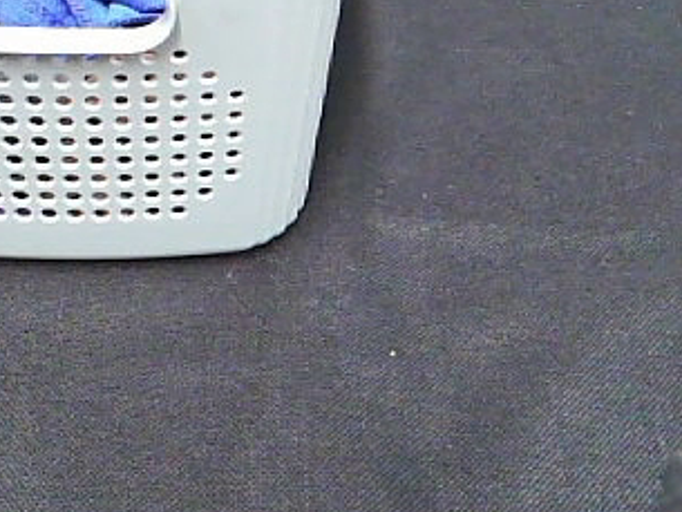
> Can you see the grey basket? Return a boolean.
True
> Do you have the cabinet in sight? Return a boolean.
False
